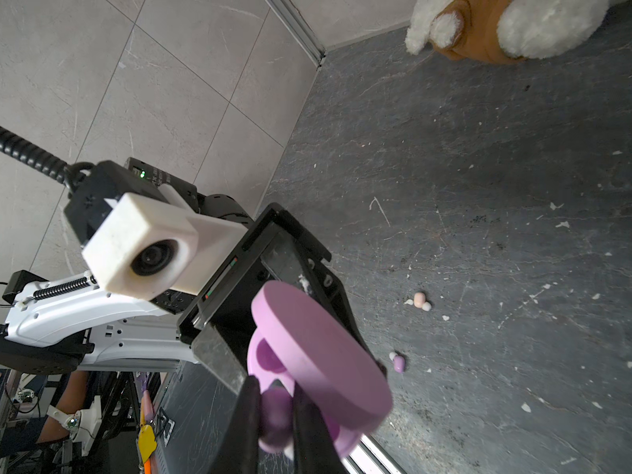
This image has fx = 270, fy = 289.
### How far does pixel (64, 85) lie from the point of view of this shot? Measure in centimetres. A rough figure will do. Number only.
46

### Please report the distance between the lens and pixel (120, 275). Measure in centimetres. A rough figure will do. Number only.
9

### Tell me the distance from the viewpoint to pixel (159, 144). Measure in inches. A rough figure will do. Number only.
24

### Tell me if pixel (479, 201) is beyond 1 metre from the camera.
No.

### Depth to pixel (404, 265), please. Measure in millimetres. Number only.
461

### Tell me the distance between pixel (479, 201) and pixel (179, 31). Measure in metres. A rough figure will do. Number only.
0.70

